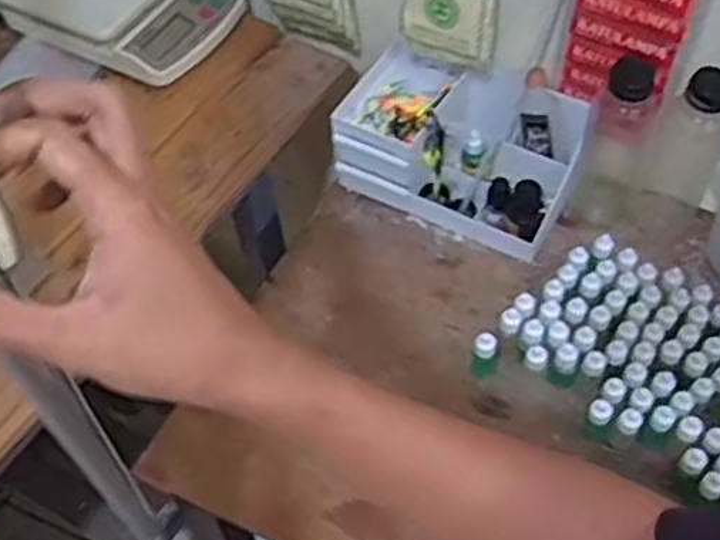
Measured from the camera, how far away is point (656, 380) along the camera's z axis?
0.740 meters

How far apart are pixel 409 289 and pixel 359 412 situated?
489mm

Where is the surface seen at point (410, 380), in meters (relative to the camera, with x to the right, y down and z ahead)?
(0.046, 0.099, 0.807)

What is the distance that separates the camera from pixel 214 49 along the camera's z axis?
0.935 m

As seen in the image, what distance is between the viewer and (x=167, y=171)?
0.852 meters

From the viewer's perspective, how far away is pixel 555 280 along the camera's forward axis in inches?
31.98

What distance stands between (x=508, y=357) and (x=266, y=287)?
241mm

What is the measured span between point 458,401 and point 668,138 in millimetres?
328

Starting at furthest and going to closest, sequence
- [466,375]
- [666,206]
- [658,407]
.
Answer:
[666,206]
[466,375]
[658,407]

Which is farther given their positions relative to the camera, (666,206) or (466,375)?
(666,206)

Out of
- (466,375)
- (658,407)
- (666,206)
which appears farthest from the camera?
(666,206)

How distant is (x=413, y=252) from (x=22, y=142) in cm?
57.7

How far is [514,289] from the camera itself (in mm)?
860

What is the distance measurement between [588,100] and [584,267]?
0.555 ft

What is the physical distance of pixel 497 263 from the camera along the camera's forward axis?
87.9 centimetres

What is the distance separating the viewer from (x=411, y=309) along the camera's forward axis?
84.8 centimetres

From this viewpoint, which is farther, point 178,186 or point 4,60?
point 4,60

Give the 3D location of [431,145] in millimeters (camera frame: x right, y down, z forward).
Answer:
(72, -125, 889)

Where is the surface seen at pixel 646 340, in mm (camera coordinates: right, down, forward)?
(253, 63, 767)

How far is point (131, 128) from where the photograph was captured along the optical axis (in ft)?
1.176

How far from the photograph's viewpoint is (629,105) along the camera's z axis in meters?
0.765

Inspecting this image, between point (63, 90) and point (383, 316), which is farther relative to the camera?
point (383, 316)

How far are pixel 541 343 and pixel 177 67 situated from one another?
45.3cm
